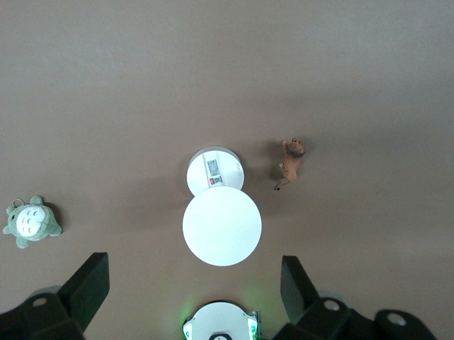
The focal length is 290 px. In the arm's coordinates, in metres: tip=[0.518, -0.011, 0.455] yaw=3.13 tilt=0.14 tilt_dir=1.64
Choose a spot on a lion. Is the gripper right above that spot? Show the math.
Lion: at (292, 161)
Spot straight below the gripper: (205, 141)
Error right in the image ≈ 0.167 m
Error up in the image ≈ -0.036 m
Image right, in the arm's axes = (cos(yaw), sin(yaw)) = (cos(3.13), sin(3.13)) = (-1.000, 0.012)
Image up, in the arm's axes = (-sin(yaw), cos(yaw)) = (-0.012, -1.000)
Move = error right · image right + error up · image up = 0.167 · (-1.000, 0.012) + (-0.036) · (-0.012, -1.000) = (-0.167, 0.038) m
Goal = tip + move = (0.518, -0.011) + (-0.167, 0.038) = (0.351, 0.027) m
Length of the move = √((-0.167)² + 0.038²) = 0.171 m
Lined up (within 0.02 m)? 0.171 ≥ 0.02, so no
